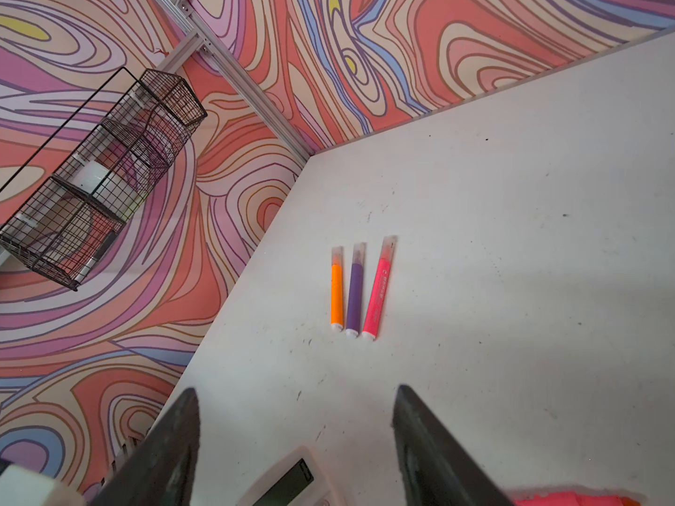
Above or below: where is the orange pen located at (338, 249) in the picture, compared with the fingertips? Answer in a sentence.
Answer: In the picture, the orange pen located at (338, 249) is above the fingertips.
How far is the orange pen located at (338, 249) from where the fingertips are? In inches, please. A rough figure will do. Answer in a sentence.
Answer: The orange pen located at (338, 249) lies roughly 16 in from the fingertips.
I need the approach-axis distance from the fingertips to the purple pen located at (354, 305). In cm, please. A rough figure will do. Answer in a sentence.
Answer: Depth-wise, along the approach, the purple pen located at (354, 305) lies in front of the fingers by 25 cm.
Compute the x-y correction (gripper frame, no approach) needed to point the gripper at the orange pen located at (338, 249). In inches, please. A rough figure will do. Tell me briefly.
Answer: Move 3 in right and 7 in down.
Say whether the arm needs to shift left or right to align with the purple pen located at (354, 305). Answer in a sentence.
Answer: The side of the gripper that the purple pen located at (354, 305) is on is the right.
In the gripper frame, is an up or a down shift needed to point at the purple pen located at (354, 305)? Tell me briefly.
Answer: It's down.
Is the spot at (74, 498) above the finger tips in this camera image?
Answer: No.
